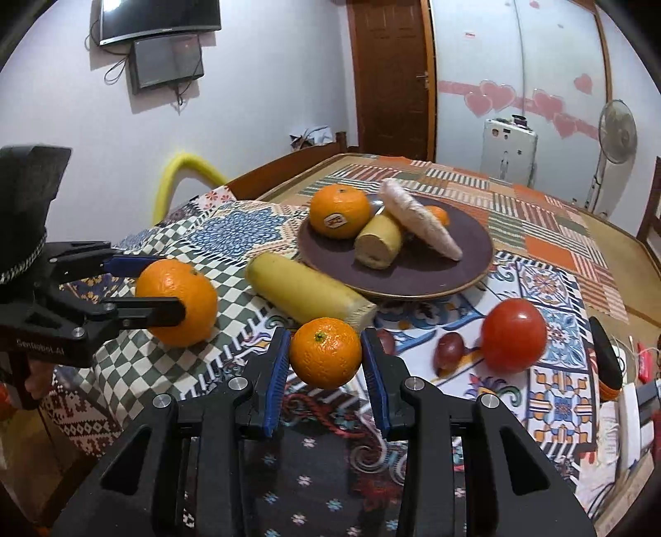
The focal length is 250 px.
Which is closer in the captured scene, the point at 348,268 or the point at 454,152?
the point at 348,268

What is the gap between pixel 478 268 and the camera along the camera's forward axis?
0.185m

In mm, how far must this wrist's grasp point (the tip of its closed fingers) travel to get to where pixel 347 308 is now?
30

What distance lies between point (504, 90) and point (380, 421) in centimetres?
216.2

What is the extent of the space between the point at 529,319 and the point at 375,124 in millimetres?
2847

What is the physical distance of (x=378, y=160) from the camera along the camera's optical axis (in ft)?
3.836

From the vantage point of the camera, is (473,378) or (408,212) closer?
(473,378)

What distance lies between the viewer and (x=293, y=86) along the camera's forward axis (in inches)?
64.05

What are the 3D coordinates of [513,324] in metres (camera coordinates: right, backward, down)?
(0.110, -0.115, 0.029)

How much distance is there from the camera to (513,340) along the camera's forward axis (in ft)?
0.369

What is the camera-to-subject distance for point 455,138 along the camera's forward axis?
1.591 m

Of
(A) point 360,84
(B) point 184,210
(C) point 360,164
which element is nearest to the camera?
(B) point 184,210

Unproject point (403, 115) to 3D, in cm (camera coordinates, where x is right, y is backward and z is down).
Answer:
(81.9, -215.7, -162.0)

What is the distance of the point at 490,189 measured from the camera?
845 mm

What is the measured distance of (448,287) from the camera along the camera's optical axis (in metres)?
0.175

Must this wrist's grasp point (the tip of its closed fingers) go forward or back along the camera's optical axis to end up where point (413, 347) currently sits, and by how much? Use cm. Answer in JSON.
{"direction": "forward", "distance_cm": 3.2}

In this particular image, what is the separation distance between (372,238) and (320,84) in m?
2.418

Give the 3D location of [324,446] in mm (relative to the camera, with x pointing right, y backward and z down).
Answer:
(1, -114, 92)

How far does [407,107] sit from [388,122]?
28.0 centimetres

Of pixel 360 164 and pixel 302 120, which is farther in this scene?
pixel 302 120

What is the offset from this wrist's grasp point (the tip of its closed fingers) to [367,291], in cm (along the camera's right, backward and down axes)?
(2.9, -4.5, -2.4)

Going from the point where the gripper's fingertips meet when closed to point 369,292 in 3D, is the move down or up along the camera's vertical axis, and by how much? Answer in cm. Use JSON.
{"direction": "up", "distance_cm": 2.4}

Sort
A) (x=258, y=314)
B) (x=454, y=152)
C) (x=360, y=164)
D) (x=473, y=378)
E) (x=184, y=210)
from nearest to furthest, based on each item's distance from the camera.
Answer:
(x=473, y=378), (x=258, y=314), (x=184, y=210), (x=360, y=164), (x=454, y=152)

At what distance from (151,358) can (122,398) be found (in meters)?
0.044

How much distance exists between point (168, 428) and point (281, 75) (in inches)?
83.44

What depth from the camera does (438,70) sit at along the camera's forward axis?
1.315 metres

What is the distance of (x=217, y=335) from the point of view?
18.4 cm
